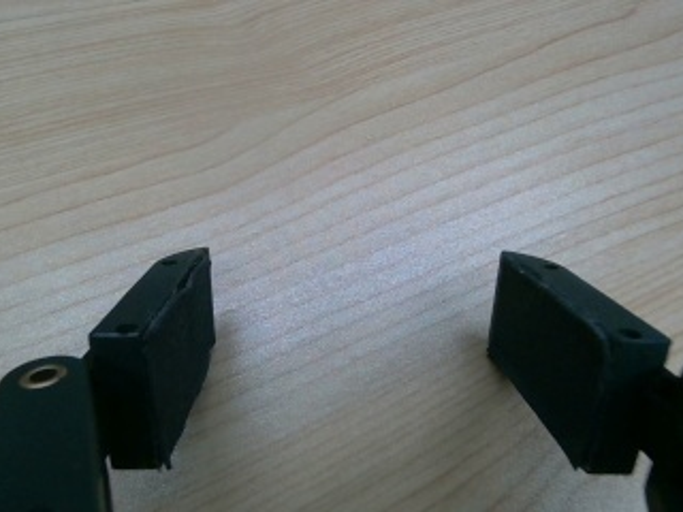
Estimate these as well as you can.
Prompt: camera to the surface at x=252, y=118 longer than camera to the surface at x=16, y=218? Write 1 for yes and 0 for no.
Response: 1

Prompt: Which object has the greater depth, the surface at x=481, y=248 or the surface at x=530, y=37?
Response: surface at x=530, y=37

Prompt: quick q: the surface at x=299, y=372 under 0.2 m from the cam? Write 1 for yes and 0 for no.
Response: 1

